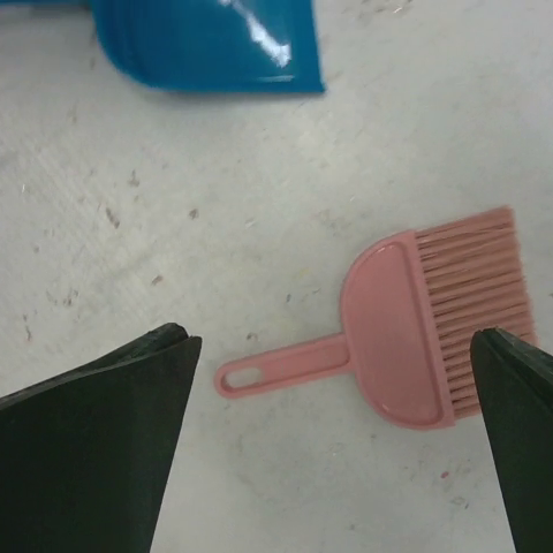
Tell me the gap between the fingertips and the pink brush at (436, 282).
Around 6.3 inches
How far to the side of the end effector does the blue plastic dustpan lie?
3.2 inches to the left
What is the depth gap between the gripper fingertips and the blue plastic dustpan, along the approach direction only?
Around 7.4 inches
